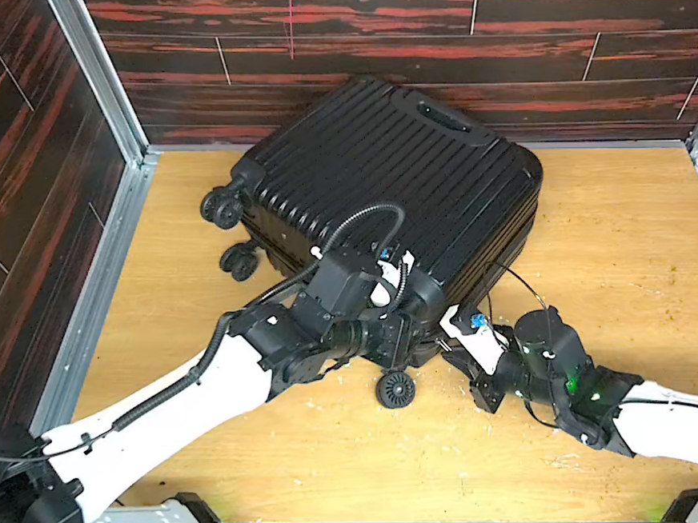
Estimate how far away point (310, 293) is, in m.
0.613
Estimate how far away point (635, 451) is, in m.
0.611
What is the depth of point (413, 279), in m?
0.781
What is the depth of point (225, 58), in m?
1.077
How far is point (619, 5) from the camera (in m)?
0.990
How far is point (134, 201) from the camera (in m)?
1.170
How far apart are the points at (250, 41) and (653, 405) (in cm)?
85.1
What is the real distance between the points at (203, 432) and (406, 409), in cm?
41.6
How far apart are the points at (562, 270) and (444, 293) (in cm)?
36.6
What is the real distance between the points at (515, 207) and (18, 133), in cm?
75.1
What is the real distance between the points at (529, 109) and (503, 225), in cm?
39.2
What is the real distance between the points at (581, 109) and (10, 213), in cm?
102.3
